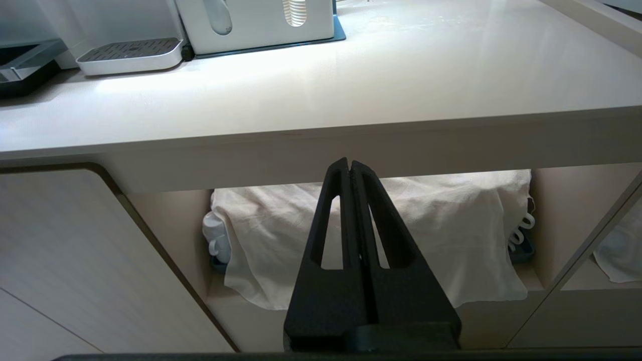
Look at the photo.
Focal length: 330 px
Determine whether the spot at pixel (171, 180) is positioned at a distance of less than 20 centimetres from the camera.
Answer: no
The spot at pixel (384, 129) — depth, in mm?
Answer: 422 millimetres
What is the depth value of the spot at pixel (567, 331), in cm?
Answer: 90.6 centimetres
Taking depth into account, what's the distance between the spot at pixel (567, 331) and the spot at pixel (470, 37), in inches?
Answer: 33.7 inches
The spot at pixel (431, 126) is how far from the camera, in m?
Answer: 0.418 metres
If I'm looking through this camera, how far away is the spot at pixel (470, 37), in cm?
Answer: 59.0 centimetres
